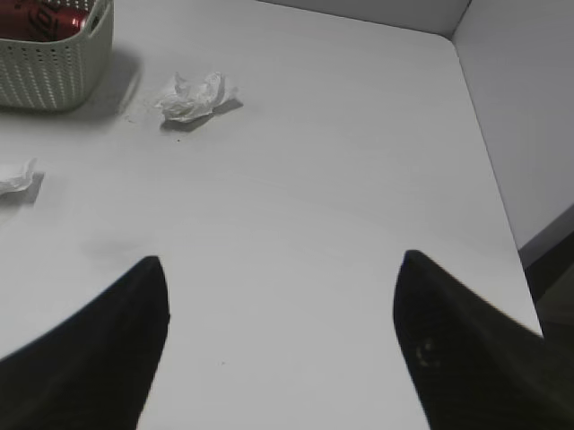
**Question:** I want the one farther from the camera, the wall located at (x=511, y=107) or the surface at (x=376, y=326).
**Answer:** wall located at (x=511, y=107)

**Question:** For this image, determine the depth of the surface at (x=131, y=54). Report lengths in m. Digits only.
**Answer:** 0.517

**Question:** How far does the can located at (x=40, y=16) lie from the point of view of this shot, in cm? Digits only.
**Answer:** 42.8

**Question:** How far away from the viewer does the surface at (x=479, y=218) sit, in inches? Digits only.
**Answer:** 17.3

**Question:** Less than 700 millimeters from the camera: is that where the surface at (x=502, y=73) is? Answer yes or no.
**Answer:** Yes.

